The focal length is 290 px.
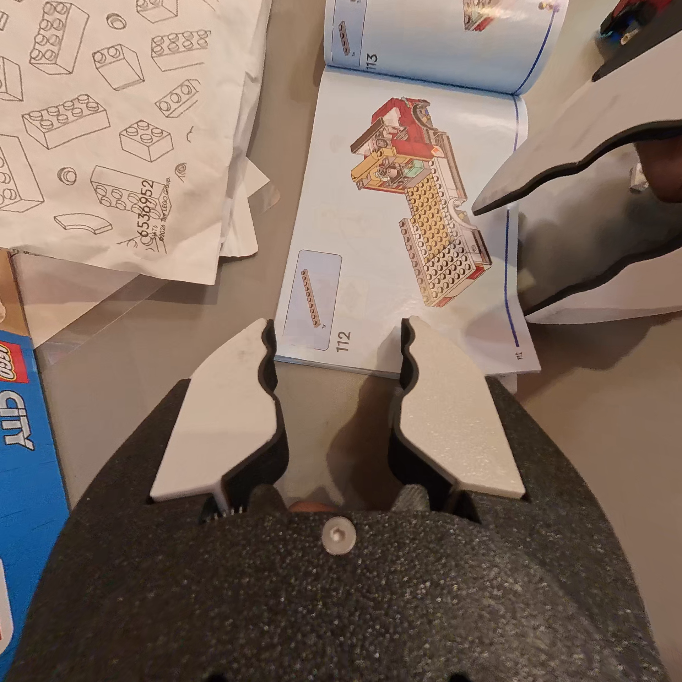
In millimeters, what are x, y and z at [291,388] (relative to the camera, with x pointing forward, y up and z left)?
(145, -24, 25)

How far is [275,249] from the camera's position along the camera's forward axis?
6.31 inches

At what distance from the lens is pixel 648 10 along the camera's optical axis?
0.593 ft

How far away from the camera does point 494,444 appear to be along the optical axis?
70mm

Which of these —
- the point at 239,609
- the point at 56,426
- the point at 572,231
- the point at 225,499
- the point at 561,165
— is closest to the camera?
the point at 239,609

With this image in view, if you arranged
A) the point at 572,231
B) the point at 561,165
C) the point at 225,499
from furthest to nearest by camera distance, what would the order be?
the point at 572,231 > the point at 561,165 > the point at 225,499

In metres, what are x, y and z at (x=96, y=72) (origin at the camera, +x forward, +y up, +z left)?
(0.121, 0.114, 0.104)

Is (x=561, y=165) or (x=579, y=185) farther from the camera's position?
(x=579, y=185)

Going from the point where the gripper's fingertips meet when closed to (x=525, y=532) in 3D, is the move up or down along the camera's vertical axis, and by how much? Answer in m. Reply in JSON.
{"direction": "down", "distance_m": 0.046}

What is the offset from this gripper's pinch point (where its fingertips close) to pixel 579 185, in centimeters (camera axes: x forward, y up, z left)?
(3.4, 8.7, -14.9)

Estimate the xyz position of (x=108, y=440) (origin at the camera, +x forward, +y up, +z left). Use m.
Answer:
(0.136, -0.047, 0.110)

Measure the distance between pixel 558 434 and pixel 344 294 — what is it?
0.131m

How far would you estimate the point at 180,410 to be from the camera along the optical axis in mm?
79

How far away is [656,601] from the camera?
0.130 metres

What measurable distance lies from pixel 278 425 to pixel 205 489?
0.82 inches

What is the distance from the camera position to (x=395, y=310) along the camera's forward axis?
0.502ft

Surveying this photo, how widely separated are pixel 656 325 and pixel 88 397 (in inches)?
11.90

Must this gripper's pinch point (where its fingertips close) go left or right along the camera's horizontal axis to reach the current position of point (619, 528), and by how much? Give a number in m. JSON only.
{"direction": "right", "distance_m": 0.134}

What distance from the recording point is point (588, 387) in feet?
0.495

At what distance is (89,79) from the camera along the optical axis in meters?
0.121

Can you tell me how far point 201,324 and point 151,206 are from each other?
57mm

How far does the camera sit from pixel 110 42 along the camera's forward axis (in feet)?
0.404

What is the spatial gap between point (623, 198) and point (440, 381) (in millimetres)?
197

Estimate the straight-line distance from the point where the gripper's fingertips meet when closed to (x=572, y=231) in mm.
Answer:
152

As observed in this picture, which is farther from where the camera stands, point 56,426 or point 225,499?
point 56,426

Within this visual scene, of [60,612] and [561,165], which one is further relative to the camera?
[561,165]

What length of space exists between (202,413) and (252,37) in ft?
0.641
